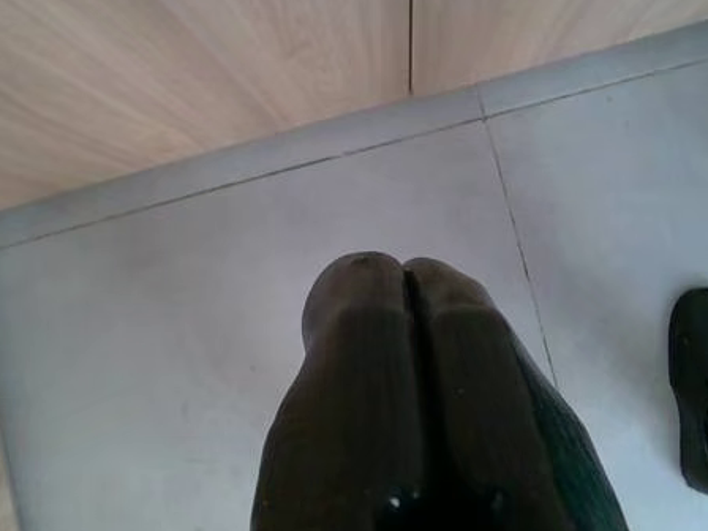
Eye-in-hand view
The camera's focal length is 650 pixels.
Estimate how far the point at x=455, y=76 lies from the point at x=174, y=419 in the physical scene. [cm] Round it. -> Approximately 46 centimeters.
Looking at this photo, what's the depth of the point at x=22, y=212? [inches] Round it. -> Approximately 28 inches.
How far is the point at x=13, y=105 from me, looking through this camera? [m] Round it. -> Approximately 0.42 meters.
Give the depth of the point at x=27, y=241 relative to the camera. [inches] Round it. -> Approximately 28 inches.
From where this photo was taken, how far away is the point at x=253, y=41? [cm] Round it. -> Approximately 41 centimeters.
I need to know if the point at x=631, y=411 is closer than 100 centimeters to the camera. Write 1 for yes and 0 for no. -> 1
